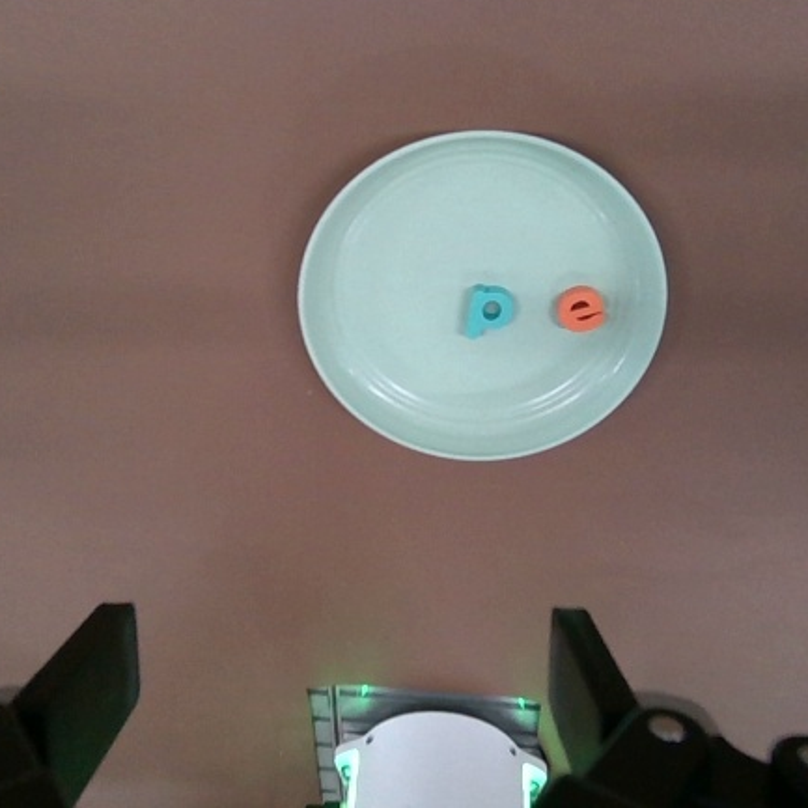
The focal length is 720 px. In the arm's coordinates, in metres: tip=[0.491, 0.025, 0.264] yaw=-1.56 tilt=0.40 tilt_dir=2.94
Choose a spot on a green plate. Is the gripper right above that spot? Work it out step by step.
Green plate: pixel (458, 211)
Going straight down, the gripper lands at: (416, 235)
Offset right in the picture ~ 0.022 m
Offset up in the picture ~ 0.014 m
Picture right, in the arm's axes = (cos(yaw), sin(yaw)) = (cos(-1.56), sin(-1.56)) = (0.011, -1.000)
Picture up, in the arm's axes = (-sin(yaw), cos(yaw)) = (1.000, 0.011)
Move = offset right * picture right + offset up * picture up = 0.022 * (0.011, -1.000) + 0.014 * (1.000, 0.011) = (0.014, -0.022) m
New position = tip + move = (0.491, 0.025) + (0.014, -0.022) = (0.505, 0.003) m
Length of the move = sqrt(0.014**2 + (-0.022)**2) = 0.026 m
Lined up (within 0.02 m)? 0.026 >= 0.02, so no
